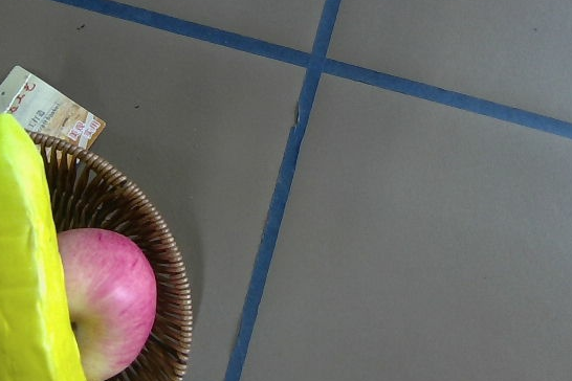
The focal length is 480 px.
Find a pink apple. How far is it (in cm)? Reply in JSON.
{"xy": [113, 293], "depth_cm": 24.6}
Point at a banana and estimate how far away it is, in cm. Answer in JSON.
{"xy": [13, 256], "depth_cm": 20.0}
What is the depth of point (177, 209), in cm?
32.6
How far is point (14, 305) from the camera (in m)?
0.198
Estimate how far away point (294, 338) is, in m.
0.328
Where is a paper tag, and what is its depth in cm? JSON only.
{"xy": [38, 110], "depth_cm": 31.6}
